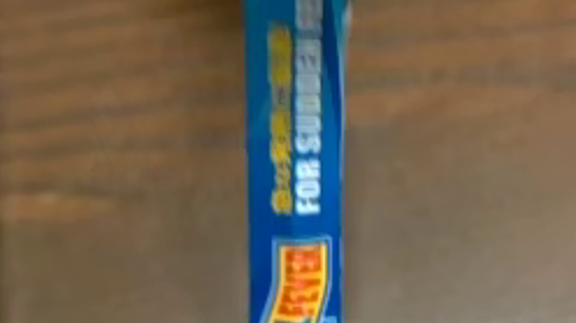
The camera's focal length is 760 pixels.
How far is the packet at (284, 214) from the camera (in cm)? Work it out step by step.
True span ≈ 2.0 cm
Endpoints: (249, 215), (340, 214)
Apparent span = √((340 − 249)² + (215 − 214)²) = 91 px
Distance = focal length × true span / apparent span = 760 × 2.0 / 91 = 16.7 cm
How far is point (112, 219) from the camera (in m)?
0.265
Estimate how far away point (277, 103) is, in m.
0.163
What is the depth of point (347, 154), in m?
0.270
